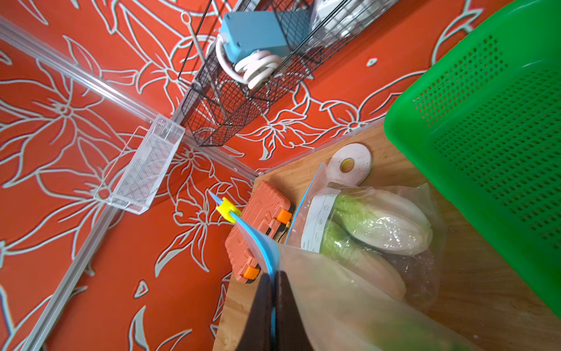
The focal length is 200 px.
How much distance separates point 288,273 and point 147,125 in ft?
2.524

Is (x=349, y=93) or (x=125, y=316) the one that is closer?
(x=349, y=93)

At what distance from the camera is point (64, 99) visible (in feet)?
1.898

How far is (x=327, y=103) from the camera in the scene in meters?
0.529

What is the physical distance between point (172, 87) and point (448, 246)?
725 mm

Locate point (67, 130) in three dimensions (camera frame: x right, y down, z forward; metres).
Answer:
(-0.597, -0.108, 0.565)

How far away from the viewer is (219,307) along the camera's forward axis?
704 mm

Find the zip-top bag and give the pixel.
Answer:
[333,304]

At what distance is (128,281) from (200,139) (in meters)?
0.487

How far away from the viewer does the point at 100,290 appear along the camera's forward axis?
1.717ft

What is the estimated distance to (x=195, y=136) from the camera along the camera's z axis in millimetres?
778

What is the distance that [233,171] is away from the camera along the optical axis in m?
0.888

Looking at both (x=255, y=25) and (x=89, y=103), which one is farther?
(x=89, y=103)

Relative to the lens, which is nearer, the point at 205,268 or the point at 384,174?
the point at 384,174

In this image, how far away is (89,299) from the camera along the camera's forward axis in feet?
1.660

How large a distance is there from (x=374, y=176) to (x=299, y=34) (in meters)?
0.321

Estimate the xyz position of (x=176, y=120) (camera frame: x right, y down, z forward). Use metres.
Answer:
(-0.338, -0.160, 0.675)

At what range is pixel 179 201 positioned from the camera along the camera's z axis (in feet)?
2.332
